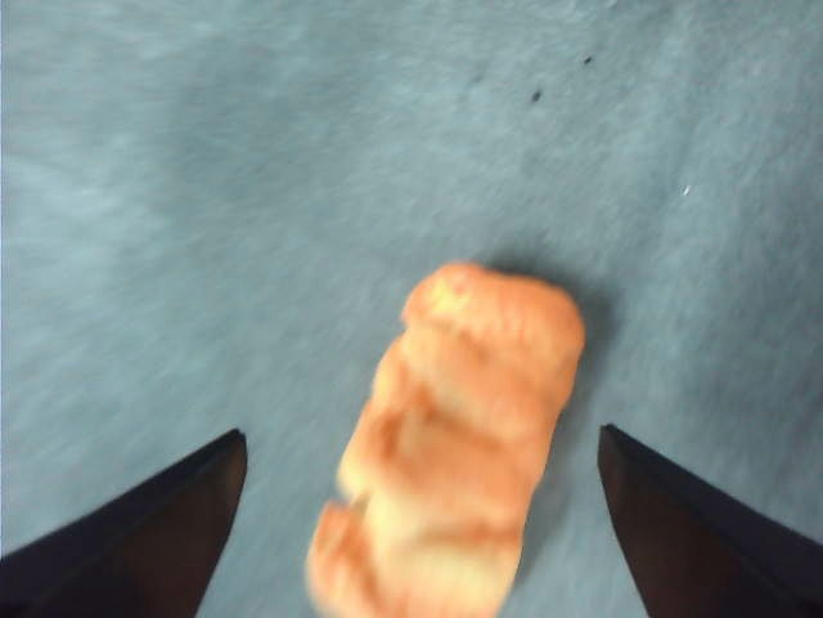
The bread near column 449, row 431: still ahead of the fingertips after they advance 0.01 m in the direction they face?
yes

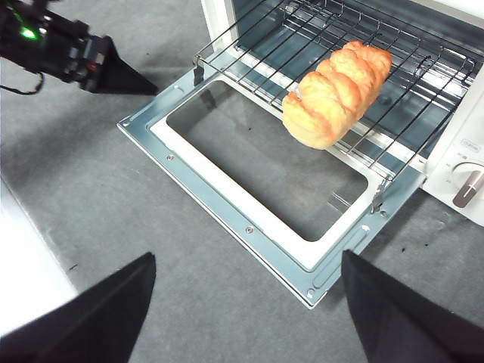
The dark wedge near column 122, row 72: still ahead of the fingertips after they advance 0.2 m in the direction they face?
yes

